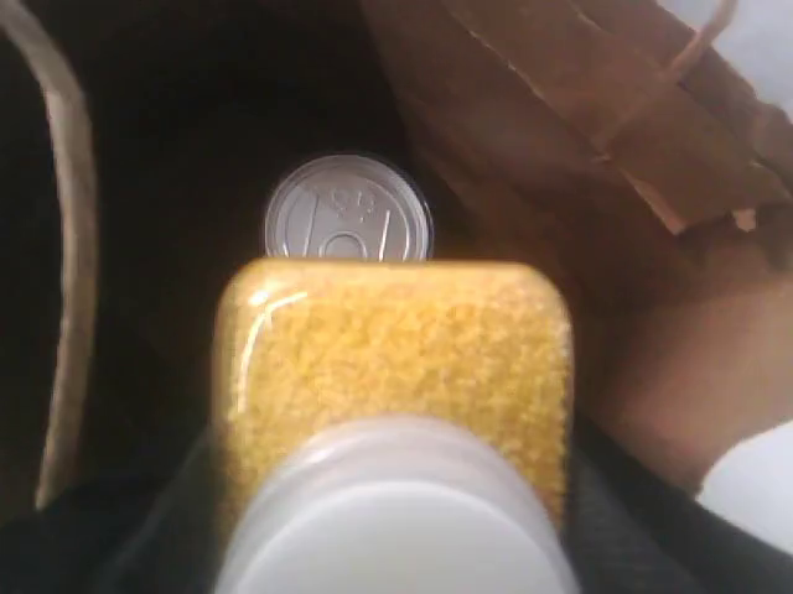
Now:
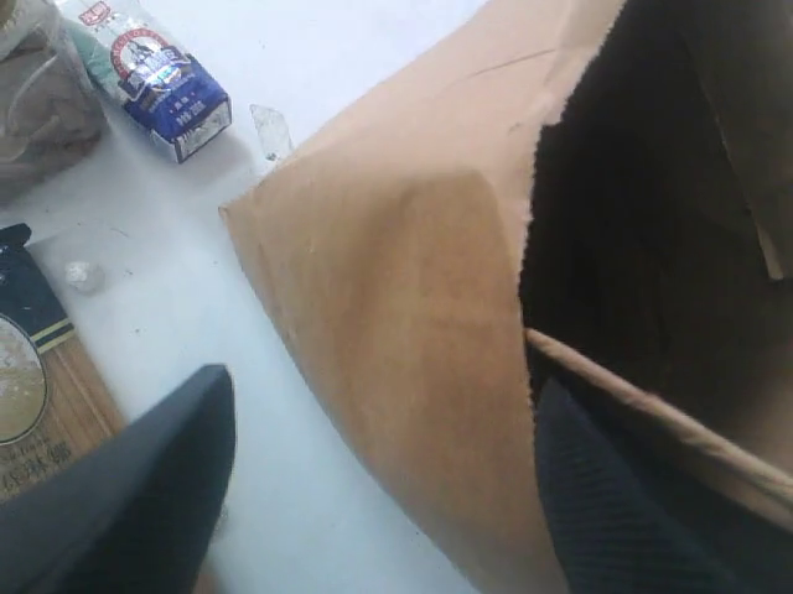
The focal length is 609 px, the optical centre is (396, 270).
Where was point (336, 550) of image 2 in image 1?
out of view
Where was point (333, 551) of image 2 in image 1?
out of view
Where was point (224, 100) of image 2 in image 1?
out of view
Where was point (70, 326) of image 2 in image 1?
out of view
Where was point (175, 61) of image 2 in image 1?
out of view
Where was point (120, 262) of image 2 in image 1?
out of view
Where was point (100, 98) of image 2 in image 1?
out of view
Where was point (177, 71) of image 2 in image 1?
out of view
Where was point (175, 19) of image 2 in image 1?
out of view
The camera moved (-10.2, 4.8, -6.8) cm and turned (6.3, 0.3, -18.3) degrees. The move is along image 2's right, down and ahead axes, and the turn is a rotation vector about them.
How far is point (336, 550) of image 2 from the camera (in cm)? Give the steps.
Match in image 1: out of view, so can't triangulate
Depth by eye ≈ 36.9 cm
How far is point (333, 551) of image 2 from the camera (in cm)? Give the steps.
Match in image 1: out of view, so can't triangulate
Depth by eye ≈ 36.9 cm
